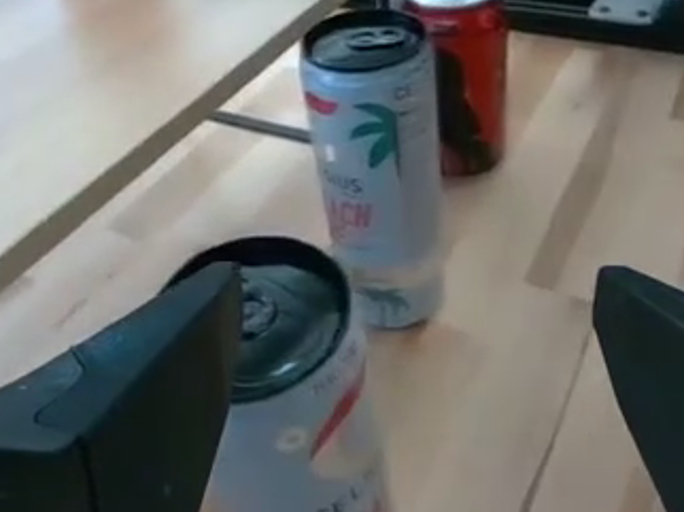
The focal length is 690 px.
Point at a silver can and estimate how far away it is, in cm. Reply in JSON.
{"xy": [366, 69], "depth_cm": 26.9}
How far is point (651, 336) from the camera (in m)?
0.089
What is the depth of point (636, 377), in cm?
9.3
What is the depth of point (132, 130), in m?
0.269
